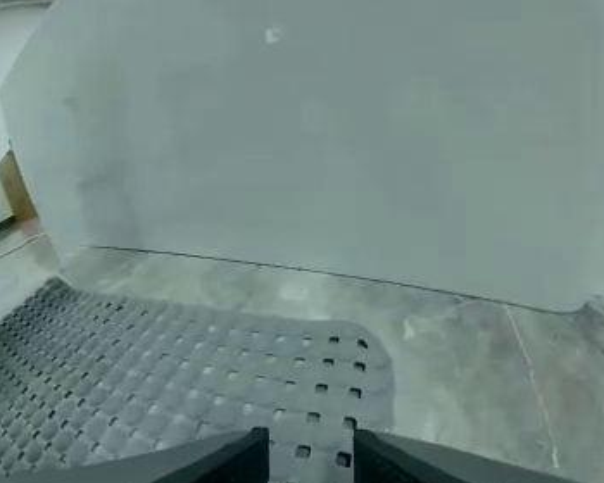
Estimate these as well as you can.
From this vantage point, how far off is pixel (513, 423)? 14.1 cm
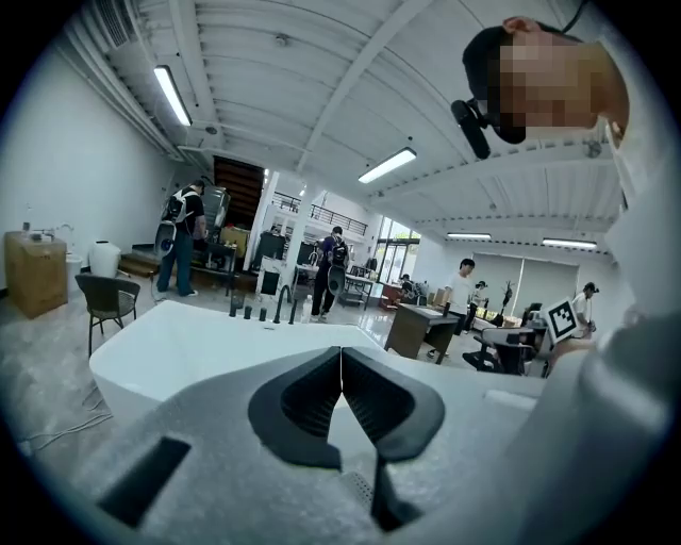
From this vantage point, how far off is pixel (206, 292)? 239.7 cm
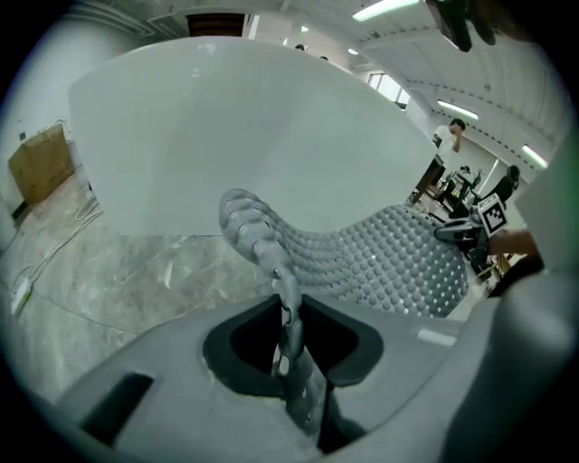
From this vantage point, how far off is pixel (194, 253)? 40.5 cm
